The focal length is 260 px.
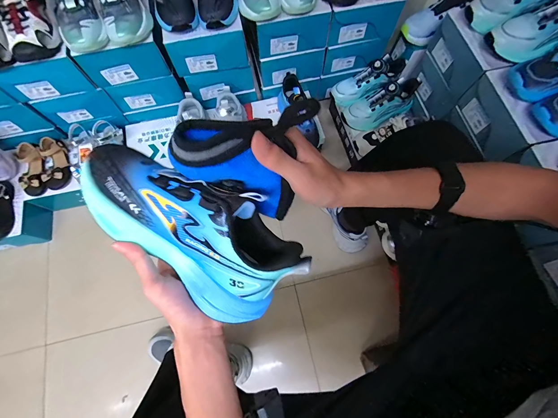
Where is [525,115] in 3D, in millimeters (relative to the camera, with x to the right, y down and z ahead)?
(537, -204, 575)

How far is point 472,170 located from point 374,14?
0.665 m

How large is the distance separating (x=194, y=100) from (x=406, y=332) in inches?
36.88

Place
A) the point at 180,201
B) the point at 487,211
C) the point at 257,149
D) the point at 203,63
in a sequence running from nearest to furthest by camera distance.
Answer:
the point at 257,149, the point at 180,201, the point at 487,211, the point at 203,63

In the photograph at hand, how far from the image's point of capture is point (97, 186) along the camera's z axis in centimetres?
26.6

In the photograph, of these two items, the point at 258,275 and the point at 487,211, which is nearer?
the point at 258,275

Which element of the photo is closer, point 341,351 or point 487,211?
point 487,211

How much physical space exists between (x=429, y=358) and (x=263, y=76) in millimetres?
962

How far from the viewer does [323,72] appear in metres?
0.929

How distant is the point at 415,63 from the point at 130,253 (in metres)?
1.026

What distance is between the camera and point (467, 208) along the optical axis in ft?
1.085

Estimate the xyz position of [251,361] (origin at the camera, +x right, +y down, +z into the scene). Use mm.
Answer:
(-84, 469, 808)

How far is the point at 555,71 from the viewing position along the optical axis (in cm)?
53.9

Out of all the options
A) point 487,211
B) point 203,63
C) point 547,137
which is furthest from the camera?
point 203,63

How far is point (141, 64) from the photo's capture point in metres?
0.734

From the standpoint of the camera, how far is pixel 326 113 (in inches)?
42.38

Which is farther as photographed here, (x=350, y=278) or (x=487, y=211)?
(x=350, y=278)

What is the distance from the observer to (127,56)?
702 millimetres

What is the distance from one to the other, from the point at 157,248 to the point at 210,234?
0.244ft

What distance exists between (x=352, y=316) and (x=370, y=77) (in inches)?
31.74

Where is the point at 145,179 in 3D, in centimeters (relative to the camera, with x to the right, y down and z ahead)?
(-13.2, -2.9, 26.0)

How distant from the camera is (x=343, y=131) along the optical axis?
39.41 inches

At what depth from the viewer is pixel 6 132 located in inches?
33.05
